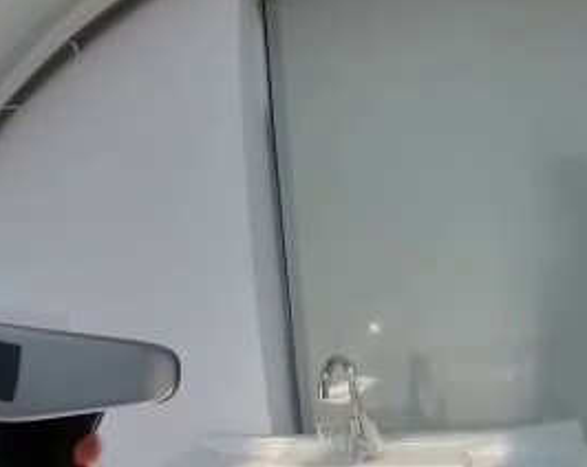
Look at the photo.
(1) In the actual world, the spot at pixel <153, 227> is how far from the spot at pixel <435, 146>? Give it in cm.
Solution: 86.8cm
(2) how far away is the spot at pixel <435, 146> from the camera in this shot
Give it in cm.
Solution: 92.0cm
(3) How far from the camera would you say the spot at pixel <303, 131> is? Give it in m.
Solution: 1.102m
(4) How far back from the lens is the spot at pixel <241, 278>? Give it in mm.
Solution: 880mm
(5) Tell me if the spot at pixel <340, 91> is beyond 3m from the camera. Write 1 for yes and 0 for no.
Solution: 0
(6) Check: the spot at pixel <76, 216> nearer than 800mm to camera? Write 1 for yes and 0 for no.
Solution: 0
